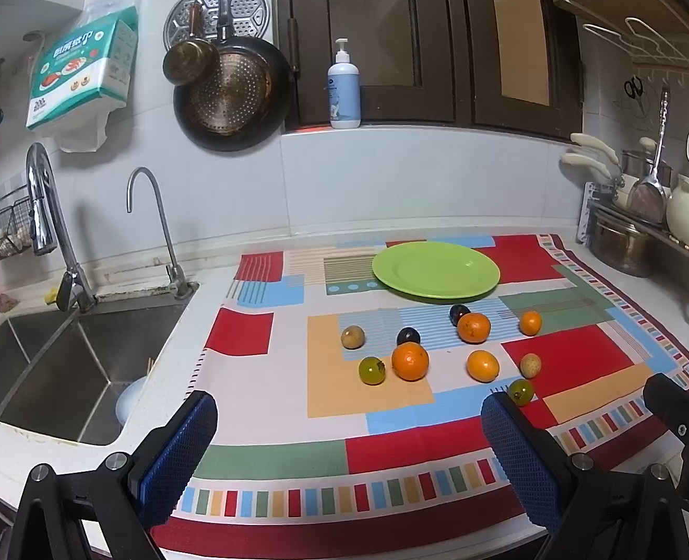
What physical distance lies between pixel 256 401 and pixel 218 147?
45.0cm

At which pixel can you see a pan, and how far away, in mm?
[232, 94], 457 mm

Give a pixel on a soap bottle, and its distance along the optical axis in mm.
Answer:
[343, 88], 514 mm

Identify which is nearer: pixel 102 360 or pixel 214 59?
pixel 214 59

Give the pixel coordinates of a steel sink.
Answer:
(55, 361)

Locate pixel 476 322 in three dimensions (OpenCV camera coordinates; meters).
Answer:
(0.155, 0.048, 0.352)

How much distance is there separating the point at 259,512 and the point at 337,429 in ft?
0.346

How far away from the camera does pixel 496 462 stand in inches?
8.54

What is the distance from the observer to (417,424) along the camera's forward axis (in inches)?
10.46

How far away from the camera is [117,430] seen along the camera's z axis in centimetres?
46.7

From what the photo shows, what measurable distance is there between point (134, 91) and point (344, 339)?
0.620m

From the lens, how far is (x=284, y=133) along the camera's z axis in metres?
0.549

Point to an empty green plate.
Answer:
[436,268]

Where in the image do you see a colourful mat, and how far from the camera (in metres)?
(270, 439), 0.260 metres

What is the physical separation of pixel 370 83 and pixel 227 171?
340 mm

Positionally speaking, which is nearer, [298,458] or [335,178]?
[298,458]

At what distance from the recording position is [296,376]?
335 mm

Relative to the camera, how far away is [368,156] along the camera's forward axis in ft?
1.883

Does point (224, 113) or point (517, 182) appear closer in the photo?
point (224, 113)

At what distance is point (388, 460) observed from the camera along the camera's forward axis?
23.5 cm

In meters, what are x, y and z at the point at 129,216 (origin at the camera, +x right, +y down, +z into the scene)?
(-0.461, -0.145, 0.569)

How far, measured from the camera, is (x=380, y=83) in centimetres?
57.6
